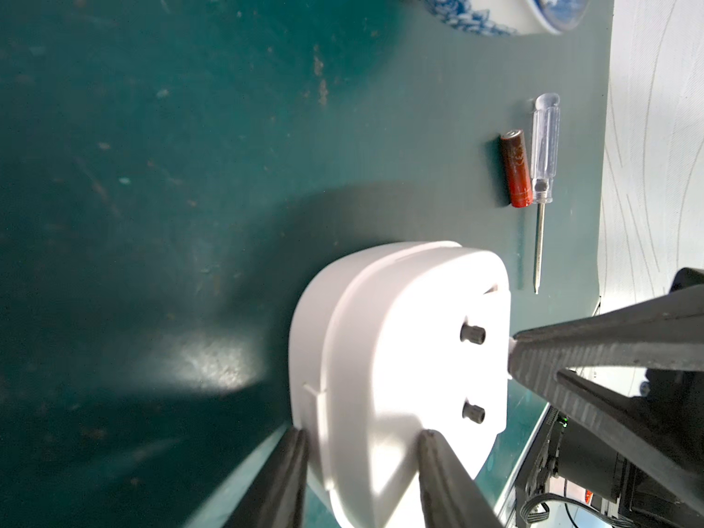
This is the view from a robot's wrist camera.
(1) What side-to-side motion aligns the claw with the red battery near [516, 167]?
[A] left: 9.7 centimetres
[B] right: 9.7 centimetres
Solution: B
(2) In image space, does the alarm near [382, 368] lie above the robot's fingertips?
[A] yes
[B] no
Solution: A
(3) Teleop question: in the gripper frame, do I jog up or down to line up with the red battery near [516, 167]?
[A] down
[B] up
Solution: B
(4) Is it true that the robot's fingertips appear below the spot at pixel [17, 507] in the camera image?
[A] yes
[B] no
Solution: B
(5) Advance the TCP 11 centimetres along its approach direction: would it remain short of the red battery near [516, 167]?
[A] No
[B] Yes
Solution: B
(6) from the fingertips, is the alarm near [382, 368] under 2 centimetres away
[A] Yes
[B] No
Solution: B
